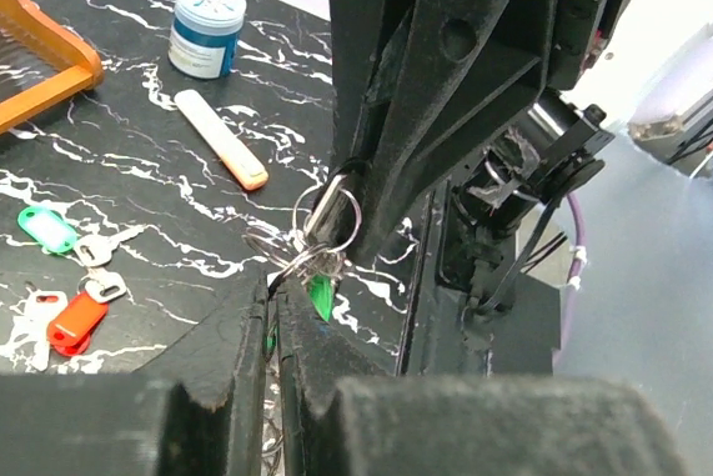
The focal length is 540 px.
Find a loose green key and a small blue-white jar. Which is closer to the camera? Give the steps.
Loose green key: pixel (50, 229), depth ≈ 37.9 cm
Small blue-white jar: pixel (206, 26), depth ≈ 48.3 cm
Compare the depths: 37.9 < 48.3
Answer: loose green key
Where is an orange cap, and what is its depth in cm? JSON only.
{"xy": [222, 140], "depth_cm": 46.5}
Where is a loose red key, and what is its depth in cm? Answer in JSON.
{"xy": [75, 321], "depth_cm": 33.9}
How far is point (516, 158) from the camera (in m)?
0.41
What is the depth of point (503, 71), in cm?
14.7
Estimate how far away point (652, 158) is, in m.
0.67
